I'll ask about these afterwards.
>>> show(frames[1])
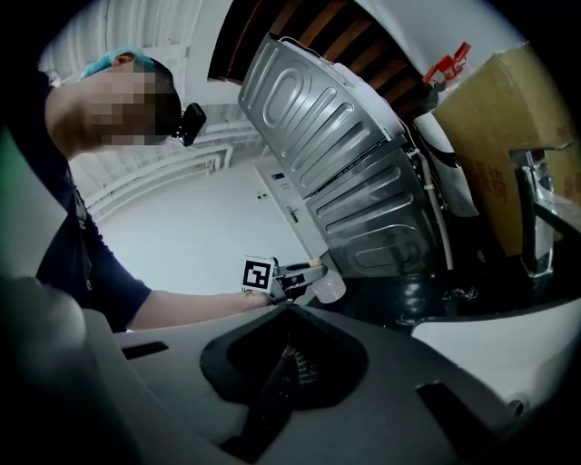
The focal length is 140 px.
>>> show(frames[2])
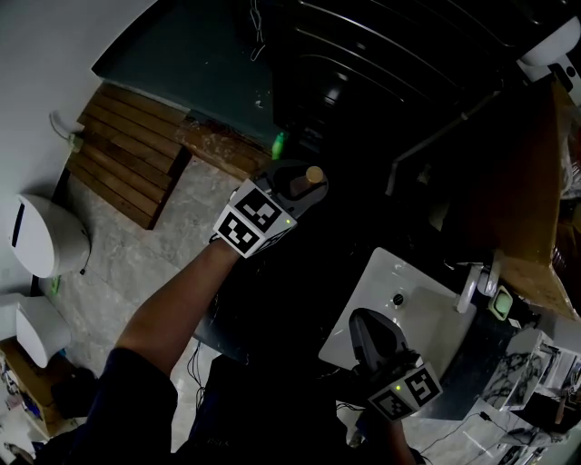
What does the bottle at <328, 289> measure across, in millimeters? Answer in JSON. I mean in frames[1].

{"result_mm": 78}

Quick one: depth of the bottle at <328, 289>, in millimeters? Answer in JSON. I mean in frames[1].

{"result_mm": 315}

